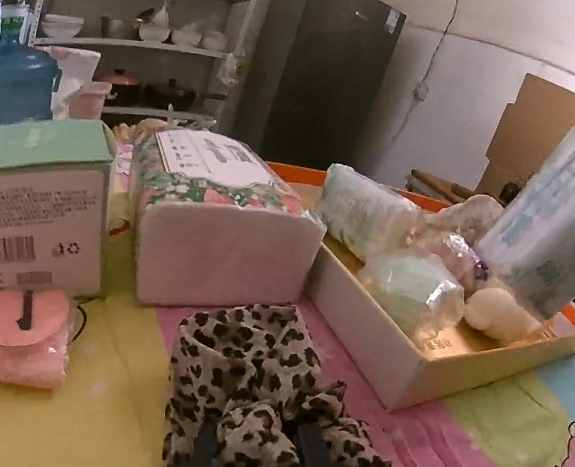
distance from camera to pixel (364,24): 68.2 inches
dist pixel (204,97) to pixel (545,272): 77.3 inches
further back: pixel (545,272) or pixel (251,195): pixel (251,195)
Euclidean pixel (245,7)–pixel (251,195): 75.7 inches
